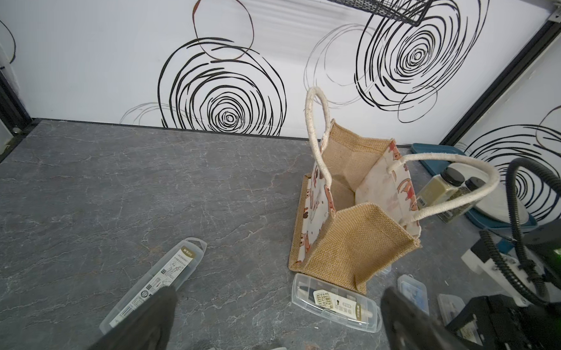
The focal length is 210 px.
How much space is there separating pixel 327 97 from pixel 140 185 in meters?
0.48

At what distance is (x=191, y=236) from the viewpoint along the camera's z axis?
0.35m

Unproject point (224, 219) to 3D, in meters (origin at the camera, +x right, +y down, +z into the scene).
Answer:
(-0.100, 0.075, 0.380)

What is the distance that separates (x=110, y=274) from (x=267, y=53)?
0.48 meters

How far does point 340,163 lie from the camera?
1.400ft

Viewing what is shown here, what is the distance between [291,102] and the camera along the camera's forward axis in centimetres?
57.2

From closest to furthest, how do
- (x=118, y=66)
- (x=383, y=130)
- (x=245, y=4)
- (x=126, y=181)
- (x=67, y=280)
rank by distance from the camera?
(x=67, y=280) < (x=126, y=181) < (x=245, y=4) < (x=118, y=66) < (x=383, y=130)

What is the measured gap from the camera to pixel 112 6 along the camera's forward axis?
381mm

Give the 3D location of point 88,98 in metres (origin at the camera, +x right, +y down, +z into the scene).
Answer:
(-0.425, -0.160, 0.465)

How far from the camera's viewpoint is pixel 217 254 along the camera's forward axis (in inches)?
13.27

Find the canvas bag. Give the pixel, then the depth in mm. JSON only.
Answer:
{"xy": [354, 218], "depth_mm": 286}

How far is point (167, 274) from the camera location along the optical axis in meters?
0.28

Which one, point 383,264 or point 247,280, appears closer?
point 383,264

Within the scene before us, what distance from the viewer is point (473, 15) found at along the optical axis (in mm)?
504

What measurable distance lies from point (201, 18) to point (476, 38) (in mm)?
666

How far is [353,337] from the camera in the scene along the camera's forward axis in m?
0.30

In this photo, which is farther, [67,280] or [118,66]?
[118,66]

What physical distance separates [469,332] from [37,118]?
0.89m
